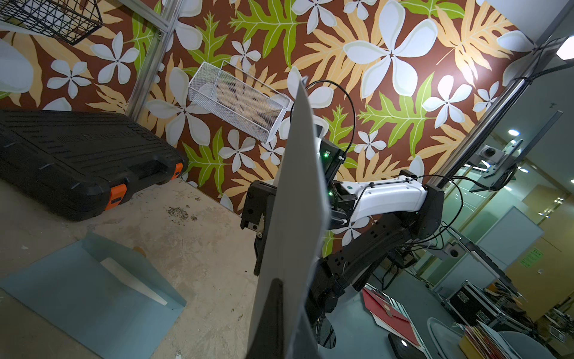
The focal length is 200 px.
Operator: Point (107, 308) is less than 56 centimeters from camera, true? Return JSON.
Robot: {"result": true}
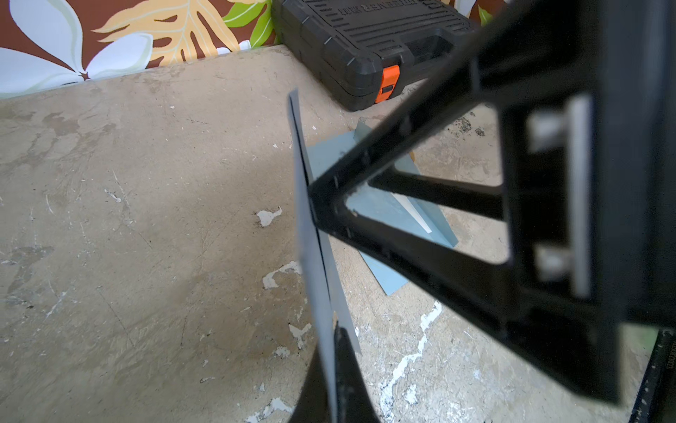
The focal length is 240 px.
Operator: Point (237, 51) is less than 30 centimeters from camera, true? Return JSON.
Robot: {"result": false}
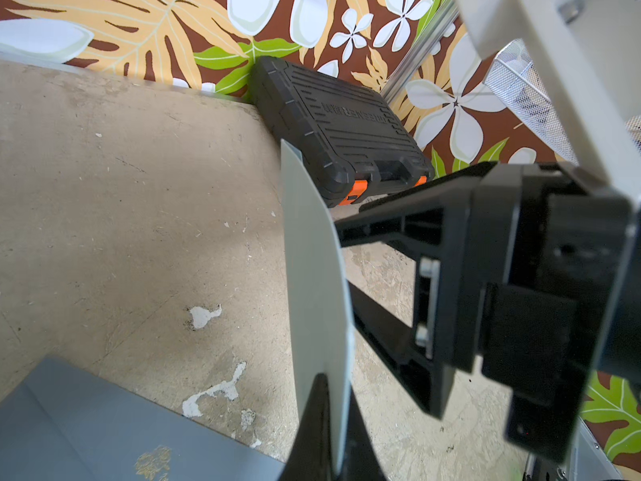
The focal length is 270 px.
Operator: Point (499, 45) is less than 4 centimeters from camera, true? Return JSON.
Robot: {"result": false}
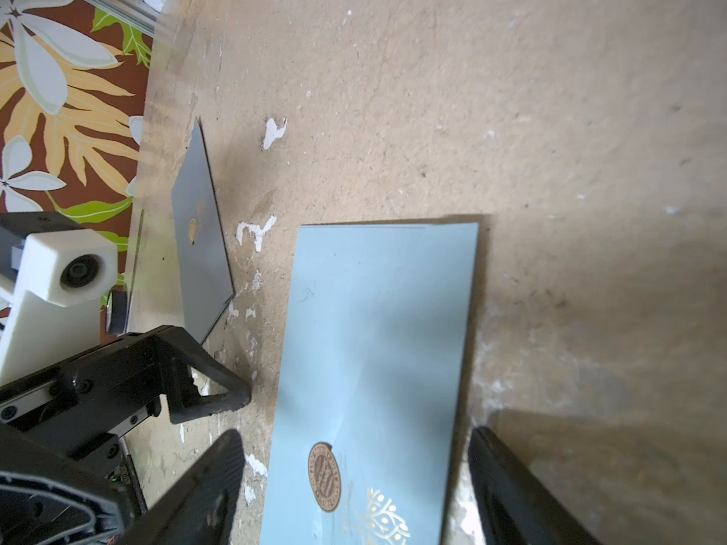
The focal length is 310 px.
Operator: Point (354, 425) is less than 10 centimeters from camera, true? Return JSON.
Robot: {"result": false}
